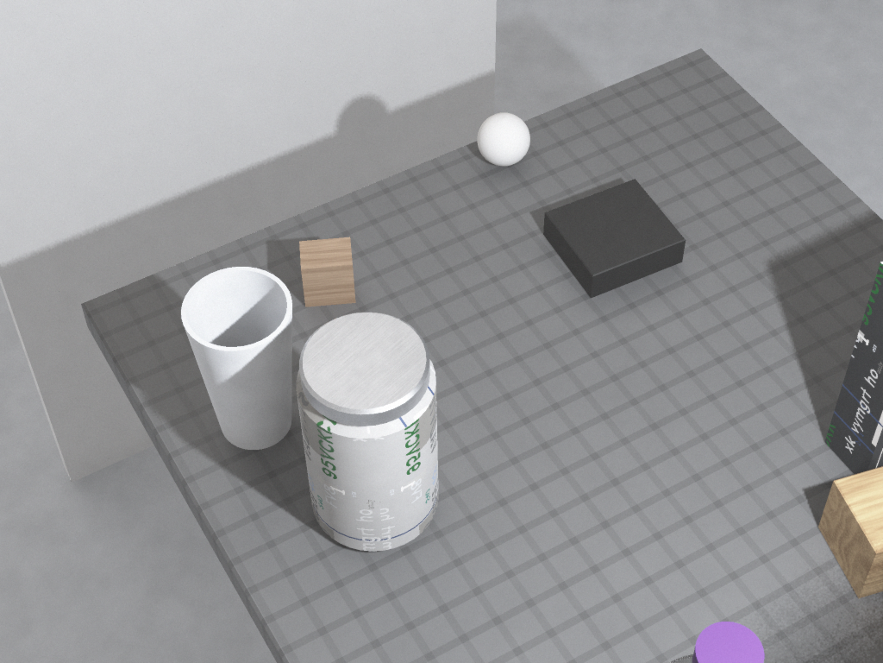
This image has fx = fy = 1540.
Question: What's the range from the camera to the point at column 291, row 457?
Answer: 999 mm

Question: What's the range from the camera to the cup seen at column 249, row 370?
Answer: 927 mm

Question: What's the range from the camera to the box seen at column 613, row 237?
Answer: 1086 mm

